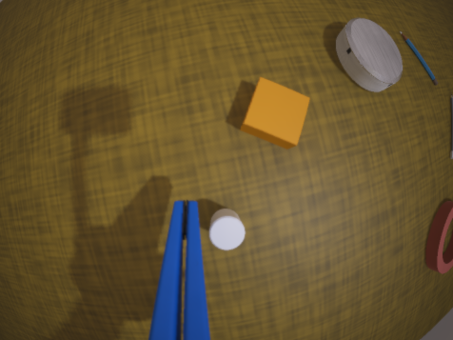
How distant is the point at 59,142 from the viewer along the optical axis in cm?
18.0

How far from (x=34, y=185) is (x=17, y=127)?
0.09 m

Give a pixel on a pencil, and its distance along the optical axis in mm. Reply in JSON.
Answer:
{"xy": [419, 59], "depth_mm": 200}

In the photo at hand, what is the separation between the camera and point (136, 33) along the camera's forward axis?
0.19m

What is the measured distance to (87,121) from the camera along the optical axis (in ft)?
0.60

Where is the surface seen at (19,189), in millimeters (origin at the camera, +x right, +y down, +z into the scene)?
(-257, 34, 175)

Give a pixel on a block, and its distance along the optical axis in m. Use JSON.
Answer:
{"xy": [276, 113], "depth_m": 0.164}

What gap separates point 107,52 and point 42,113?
111mm

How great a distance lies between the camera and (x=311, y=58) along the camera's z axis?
195 mm

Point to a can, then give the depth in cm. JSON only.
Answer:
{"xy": [369, 54], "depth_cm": 16.2}

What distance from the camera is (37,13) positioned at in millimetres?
180

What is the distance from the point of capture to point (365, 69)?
0.17 m

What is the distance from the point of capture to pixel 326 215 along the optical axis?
191 millimetres

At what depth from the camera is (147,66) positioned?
0.19 meters

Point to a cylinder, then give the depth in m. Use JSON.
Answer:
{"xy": [225, 229], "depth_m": 0.149}

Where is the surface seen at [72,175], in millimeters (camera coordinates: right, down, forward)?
(-160, 9, 180)

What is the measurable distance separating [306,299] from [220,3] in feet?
1.12

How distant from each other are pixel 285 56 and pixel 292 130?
8.9cm
